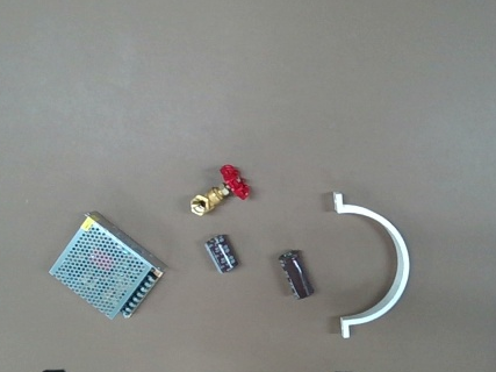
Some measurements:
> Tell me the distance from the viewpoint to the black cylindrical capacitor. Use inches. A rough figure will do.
24
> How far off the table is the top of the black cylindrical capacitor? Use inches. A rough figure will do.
1
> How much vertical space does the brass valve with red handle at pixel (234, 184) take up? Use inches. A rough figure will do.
2
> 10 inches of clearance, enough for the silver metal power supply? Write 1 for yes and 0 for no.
1
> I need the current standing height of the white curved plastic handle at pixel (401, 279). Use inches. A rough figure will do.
1
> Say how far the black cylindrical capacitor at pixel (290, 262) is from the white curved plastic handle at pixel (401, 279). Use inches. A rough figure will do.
6
